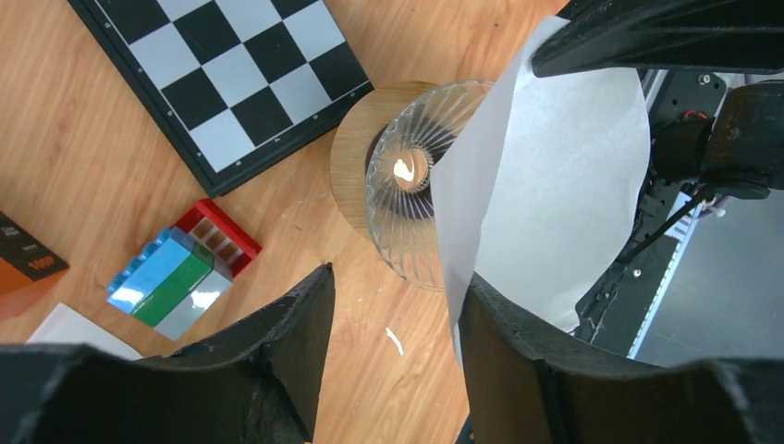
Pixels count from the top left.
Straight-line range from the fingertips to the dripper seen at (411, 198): 3.4 inches.
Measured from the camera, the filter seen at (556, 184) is 6.2 inches away.
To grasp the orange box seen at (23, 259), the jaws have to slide left.
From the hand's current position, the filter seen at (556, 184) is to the right.
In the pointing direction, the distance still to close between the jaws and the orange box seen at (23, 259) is 3.3 inches.
